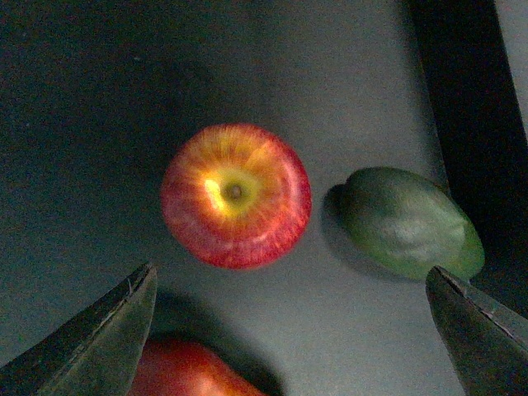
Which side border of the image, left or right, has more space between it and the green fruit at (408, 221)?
left
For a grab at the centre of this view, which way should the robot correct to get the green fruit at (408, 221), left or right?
right
